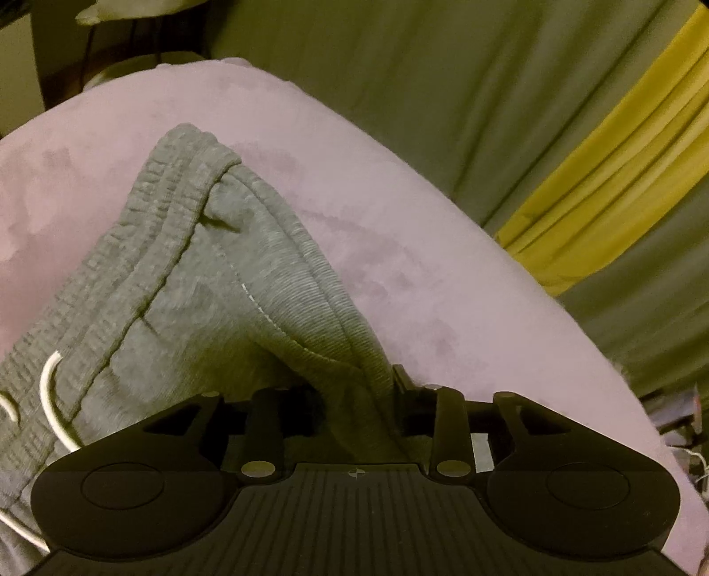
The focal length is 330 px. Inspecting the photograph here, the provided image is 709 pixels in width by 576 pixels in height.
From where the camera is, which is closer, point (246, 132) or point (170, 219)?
point (170, 219)

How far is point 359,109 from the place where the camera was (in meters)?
1.023

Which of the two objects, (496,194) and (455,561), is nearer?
(455,561)

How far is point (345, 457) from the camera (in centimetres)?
14.0

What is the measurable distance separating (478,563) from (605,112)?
0.973 meters

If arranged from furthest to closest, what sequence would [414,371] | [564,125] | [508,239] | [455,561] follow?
[508,239], [564,125], [414,371], [455,561]

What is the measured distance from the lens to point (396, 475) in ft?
0.198

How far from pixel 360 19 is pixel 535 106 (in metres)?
0.582

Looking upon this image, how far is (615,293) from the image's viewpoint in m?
0.909

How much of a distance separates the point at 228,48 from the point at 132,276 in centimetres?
151.0

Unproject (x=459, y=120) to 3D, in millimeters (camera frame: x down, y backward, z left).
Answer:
(-520, -864, -283)

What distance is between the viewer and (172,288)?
6.21 inches

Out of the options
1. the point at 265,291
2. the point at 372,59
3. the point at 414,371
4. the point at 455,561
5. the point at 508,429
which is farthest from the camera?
the point at 372,59

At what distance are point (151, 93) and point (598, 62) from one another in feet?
2.993

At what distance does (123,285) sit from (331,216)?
5.63 inches

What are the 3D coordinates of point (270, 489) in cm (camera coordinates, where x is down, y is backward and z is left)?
(3.7, -5.4, 1.8)

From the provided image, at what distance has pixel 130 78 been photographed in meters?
0.226

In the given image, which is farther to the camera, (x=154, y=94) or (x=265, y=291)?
(x=154, y=94)

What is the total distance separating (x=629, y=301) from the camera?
88.3cm

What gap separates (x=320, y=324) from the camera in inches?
5.58

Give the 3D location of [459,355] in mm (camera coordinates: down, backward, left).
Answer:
(41, -214, -64)

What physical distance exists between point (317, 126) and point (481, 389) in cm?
25.9

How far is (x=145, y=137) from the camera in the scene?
202 millimetres
